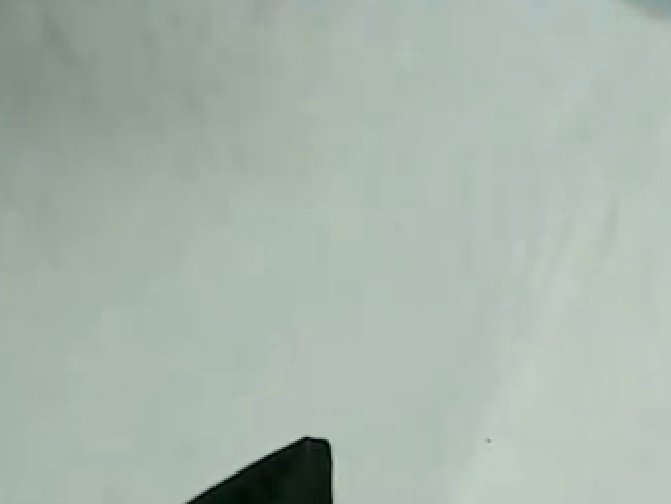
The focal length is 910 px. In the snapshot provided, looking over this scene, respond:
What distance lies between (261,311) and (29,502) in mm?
73

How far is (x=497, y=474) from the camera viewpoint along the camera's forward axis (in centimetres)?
24.3

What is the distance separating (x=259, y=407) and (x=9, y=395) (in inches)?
2.36

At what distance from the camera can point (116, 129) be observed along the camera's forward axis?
230mm

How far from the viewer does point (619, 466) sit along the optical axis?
0.818 ft

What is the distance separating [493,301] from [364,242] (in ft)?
0.126

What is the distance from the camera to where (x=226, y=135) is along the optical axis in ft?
0.770

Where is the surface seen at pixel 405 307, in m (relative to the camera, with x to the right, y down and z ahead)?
(0.018, 0.015, 0.240)

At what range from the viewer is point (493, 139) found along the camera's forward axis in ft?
0.807

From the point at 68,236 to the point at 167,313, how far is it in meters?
0.030

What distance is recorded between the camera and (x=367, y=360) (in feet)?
0.782

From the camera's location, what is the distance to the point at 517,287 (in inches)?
9.68

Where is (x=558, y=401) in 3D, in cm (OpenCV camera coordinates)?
(6.1, 4.1, 24.7)

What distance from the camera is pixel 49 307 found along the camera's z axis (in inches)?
8.90

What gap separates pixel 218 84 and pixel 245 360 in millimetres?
69

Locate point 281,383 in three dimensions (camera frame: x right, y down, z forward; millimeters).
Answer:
(-14, 34, 235)

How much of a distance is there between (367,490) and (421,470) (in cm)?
1.6

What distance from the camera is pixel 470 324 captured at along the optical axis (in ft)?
0.798
